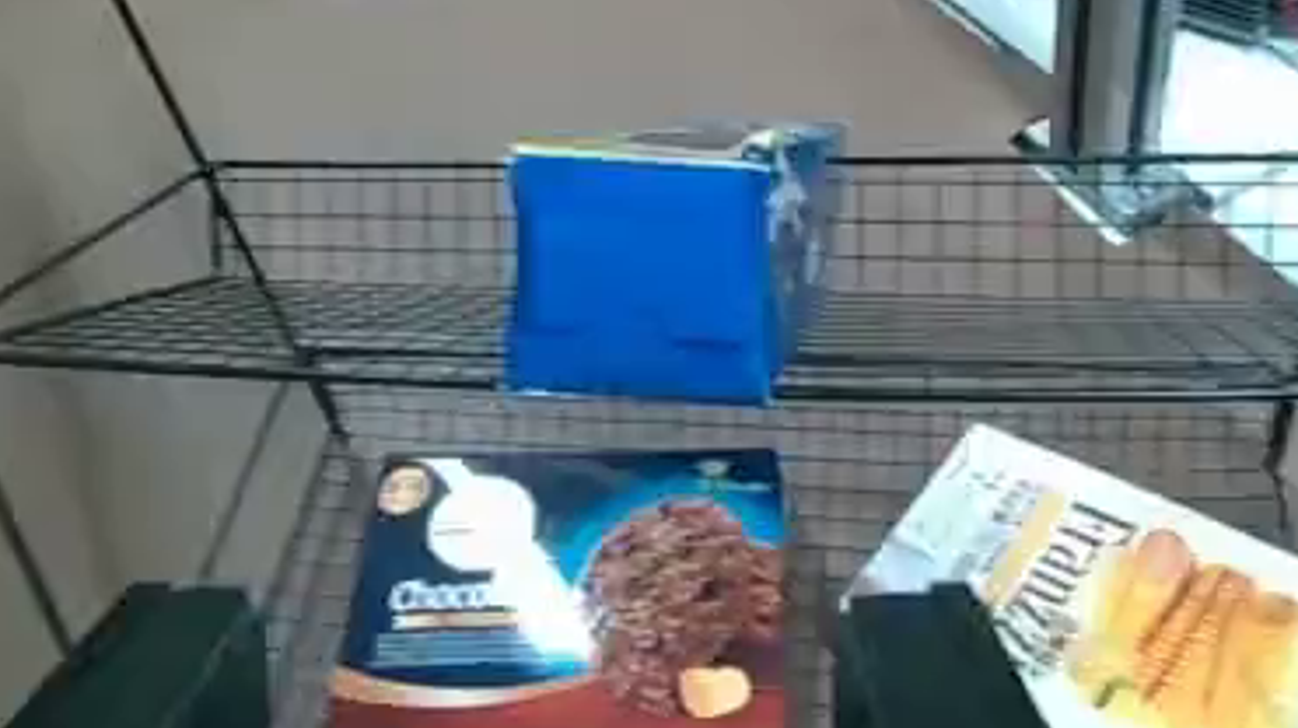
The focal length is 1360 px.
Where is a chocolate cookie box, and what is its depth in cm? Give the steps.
Location: (565, 642)
Edges: (344, 635), (778, 635)
Apparent size = 778 - 344 = 434 px
Actual size: about 15.1 cm
Distance = focal length * actual size / apparent size = 1360 * 15.1 / 434 = 47.3 cm
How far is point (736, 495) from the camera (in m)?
0.49
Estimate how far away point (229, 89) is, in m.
0.83
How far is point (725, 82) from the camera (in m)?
0.76
